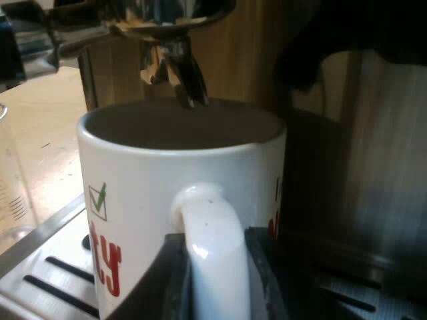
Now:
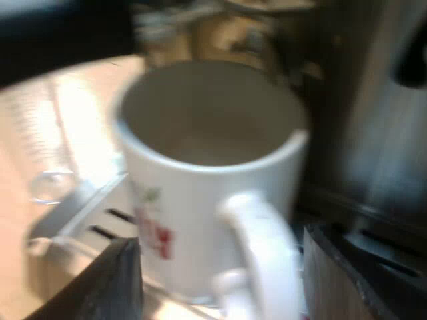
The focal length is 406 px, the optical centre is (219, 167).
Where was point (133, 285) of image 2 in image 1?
on the gripper
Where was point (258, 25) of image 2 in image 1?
[158, 52]
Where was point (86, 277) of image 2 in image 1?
on the gripper
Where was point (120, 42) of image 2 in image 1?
[1, 69]
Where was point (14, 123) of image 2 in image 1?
out of view
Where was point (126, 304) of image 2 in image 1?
on the gripper
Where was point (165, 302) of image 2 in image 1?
out of view
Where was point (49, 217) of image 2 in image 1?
out of view
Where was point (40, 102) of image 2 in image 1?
out of view
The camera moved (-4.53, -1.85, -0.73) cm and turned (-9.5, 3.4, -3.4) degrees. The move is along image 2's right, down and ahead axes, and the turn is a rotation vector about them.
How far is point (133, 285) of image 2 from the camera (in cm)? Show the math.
Match in image 1: it moves with the camera, so can't triangulate
Depth ≈ 11.2 cm
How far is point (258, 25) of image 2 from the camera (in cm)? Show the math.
Match in image 1: (158, 52)
Lens distortion: small
Corrected for the turn = (158, 52) rotated by (9.5, -3.4, 3.4) degrees = (138, -31)
Shift in x = 138 - 258 = -120 px
Pixels from centre = 138 - 219 = -81 px
Depth = (focal length · move right - pixels from centre · move ahead) / shift = (406 · (-4.53) - (-81) · (-0.73)) / (-120) = (-1839.18 - 59.13) / (-120) = -1898.31 / (-120) = 15.8 cm
